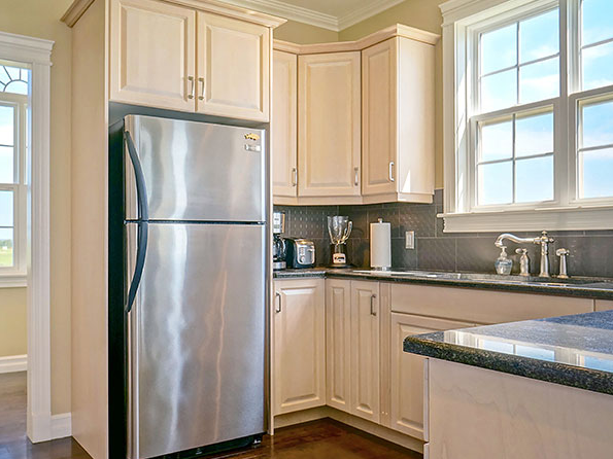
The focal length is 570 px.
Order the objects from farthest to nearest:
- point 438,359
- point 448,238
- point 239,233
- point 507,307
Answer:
point 448,238 → point 239,233 → point 507,307 → point 438,359

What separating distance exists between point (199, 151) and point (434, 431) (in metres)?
2.09

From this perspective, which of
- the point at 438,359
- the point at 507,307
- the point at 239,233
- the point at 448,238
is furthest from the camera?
the point at 448,238

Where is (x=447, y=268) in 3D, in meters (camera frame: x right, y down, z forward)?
(0.84, 0.23, 3.46)

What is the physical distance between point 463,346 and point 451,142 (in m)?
2.72

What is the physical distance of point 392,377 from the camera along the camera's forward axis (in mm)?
3017

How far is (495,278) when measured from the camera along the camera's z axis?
2.89 m

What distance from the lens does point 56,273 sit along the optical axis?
10.2 feet

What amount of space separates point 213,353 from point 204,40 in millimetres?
1609

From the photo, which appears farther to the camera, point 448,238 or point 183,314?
point 448,238

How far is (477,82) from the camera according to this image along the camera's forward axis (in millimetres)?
3507

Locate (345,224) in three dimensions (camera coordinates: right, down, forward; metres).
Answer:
(0.27, -0.03, 4.01)

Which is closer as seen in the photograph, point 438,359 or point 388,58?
point 438,359

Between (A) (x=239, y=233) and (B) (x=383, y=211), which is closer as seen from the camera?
(A) (x=239, y=233)

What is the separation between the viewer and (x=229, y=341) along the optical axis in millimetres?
2899

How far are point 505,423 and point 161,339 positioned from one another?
2.06m

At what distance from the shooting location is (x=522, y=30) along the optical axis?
10.8 feet

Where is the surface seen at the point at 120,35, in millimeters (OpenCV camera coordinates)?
(-892, -929, 2713)

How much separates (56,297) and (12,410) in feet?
3.34

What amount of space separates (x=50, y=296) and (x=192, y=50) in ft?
5.06

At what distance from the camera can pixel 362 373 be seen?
3183 millimetres

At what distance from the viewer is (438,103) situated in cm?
359

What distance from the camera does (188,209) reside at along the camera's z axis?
2.76 m
